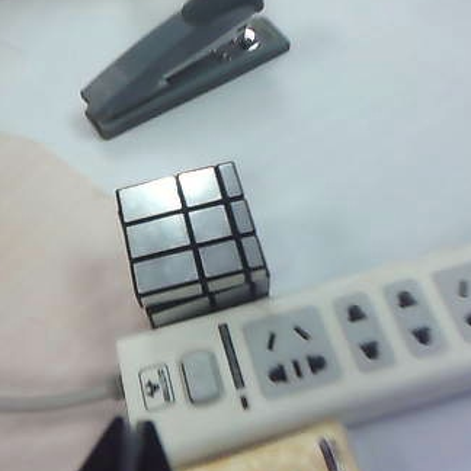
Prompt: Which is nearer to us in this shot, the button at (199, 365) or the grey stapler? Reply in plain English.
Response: Of the button at (199, 365) and the grey stapler, the shallower in depth is the button.

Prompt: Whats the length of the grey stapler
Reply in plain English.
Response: The longest visible dimension of the grey stapler is 116 mm.

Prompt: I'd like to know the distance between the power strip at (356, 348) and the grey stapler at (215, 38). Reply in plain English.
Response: The actual distance between the power strip at (356, 348) and the grey stapler at (215, 38) is close to 196 mm.

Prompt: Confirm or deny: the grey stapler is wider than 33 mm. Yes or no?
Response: Yes

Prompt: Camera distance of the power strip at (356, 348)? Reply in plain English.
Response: From the viewpoint of this photo, the power strip at (356, 348) is 278 mm away.

